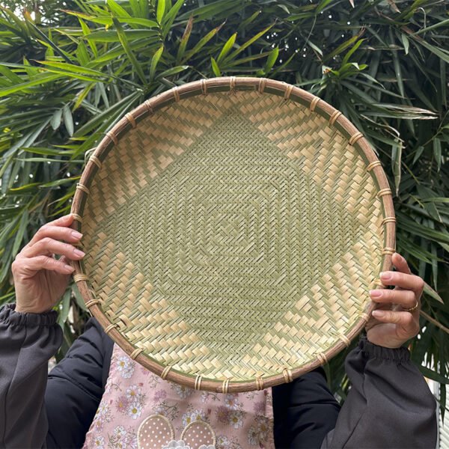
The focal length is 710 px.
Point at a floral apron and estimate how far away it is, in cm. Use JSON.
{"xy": [176, 413], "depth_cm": 84.8}
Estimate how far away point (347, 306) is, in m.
0.779
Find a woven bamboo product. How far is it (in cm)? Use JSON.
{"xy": [233, 232], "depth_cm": 83.7}
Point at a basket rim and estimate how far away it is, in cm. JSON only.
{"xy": [206, 90], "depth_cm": 79.1}
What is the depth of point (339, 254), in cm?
80.4
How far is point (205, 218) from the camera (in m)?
0.842
